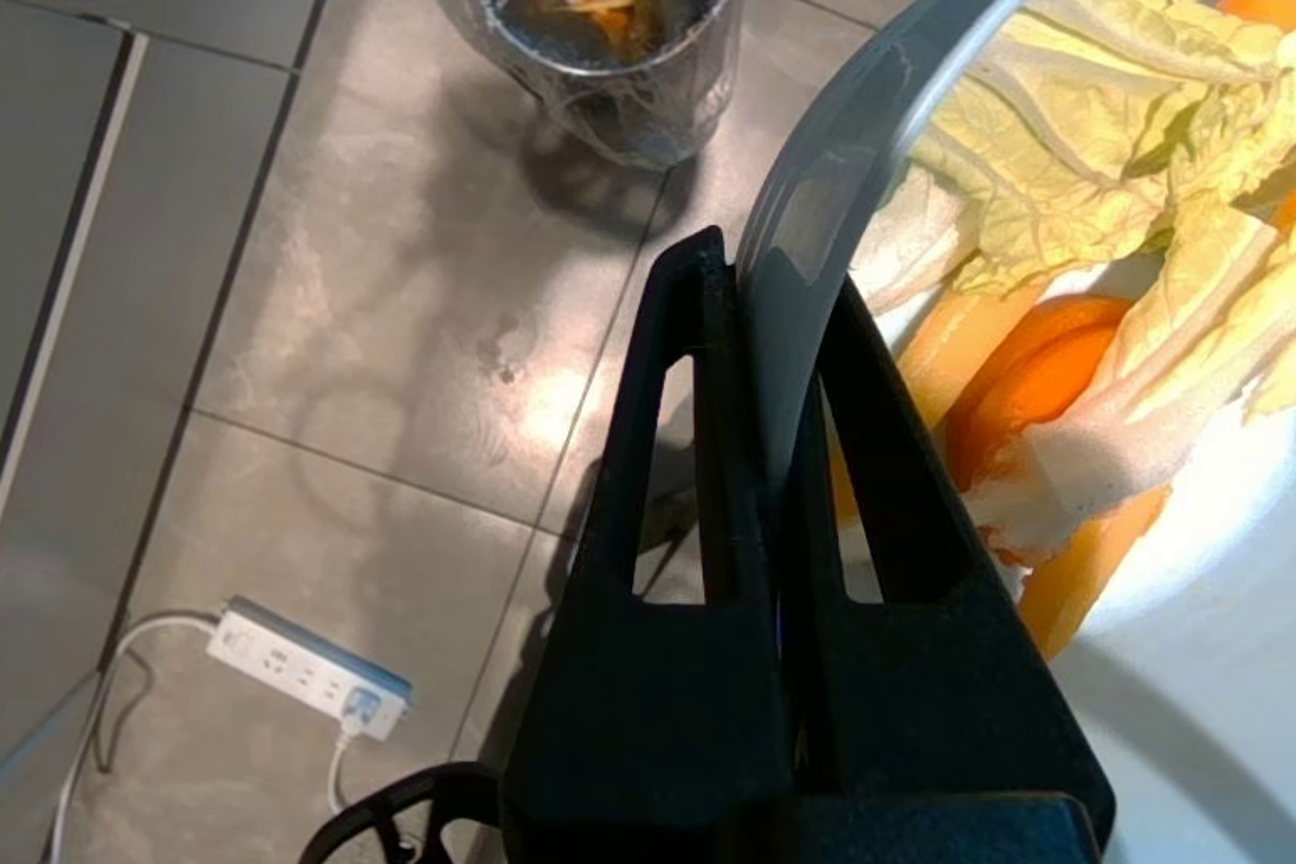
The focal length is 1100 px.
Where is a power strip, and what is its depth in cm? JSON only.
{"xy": [266, 648], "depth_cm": 112.3}
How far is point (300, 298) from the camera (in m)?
1.097
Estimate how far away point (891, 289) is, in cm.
12.3
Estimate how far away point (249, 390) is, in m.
1.110
